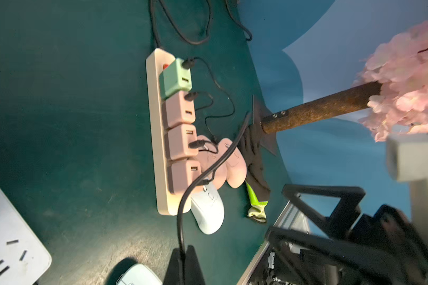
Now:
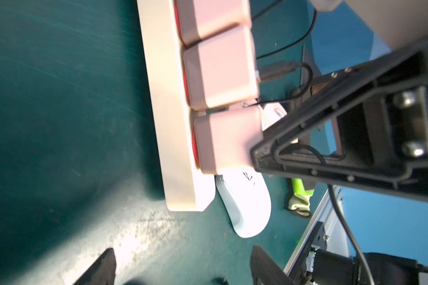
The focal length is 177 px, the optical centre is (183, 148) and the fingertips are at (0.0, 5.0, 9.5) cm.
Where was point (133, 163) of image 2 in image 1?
[131, 184]
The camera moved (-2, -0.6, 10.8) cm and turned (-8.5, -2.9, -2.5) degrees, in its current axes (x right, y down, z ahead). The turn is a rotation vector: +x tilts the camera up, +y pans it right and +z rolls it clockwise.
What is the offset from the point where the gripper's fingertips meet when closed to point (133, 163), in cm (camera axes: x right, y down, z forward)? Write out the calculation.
Match in image 1: (131, 184)
Lens distortion: small
Corrected for the turn = (131, 184) rotated by (8.5, 2.9, 2.5) degrees = (141, 155)
Parallax in x = 141 − 133 = 8 px, too small to triangulate
Depth ≈ 14.7 cm
Right of the camera = (x − centre x) × depth / focal length = (133 − 183) × 14.7 / 177 = -4.2 cm
Down from the camera = (y − centre y) × depth / focal length = (163 − 148) × 14.7 / 177 = 1.2 cm
From the fingertips = (right, down, depth) − fingertips = (-4.2, 1.2, 14.7) − (0.0, 5.0, 9.5) = (-4.2, -3.8, 5.2) cm
Between the fingers? no
